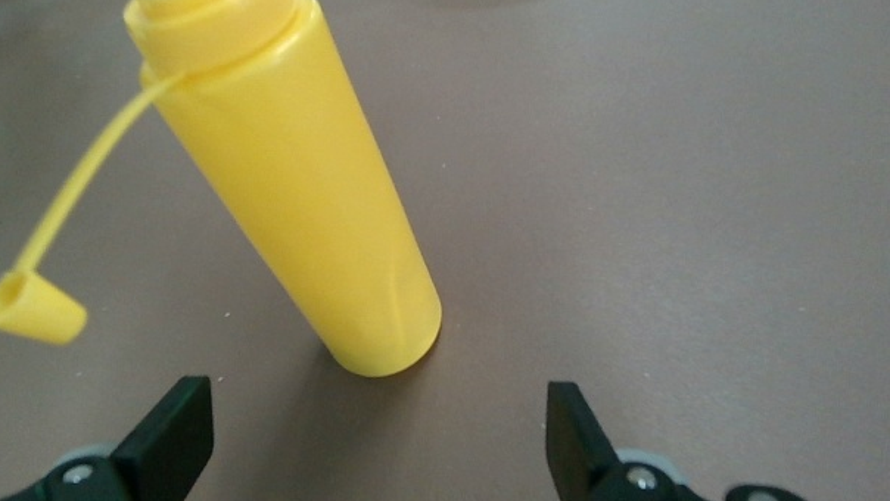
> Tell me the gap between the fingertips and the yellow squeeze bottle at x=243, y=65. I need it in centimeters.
9.9
